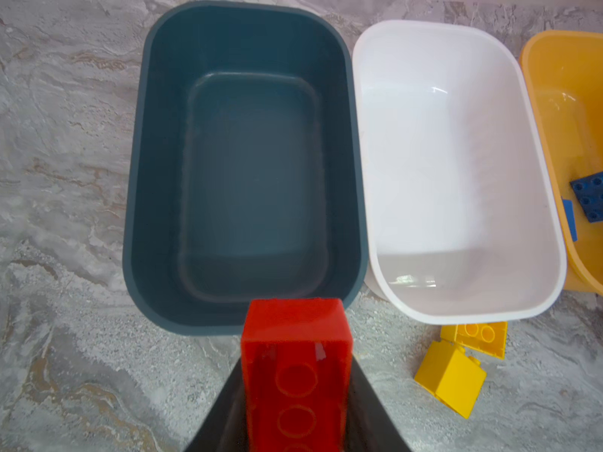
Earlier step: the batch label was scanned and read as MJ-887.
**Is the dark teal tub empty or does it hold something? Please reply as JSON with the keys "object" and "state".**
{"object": "dark teal tub", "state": "empty"}

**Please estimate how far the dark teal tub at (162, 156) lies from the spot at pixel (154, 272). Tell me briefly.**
Estimated: 0.088 m.

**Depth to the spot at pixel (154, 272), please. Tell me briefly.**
Close to 0.185 m.

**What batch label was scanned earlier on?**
MJ-887

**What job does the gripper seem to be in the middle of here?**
Sorting toy bricks into tubs

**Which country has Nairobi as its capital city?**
Kenya

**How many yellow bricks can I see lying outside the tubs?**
There are two yellow bricks outside the tubs.

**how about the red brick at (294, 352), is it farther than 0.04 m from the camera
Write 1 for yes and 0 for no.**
1

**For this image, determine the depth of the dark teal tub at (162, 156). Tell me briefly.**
Close to 0.207 m.

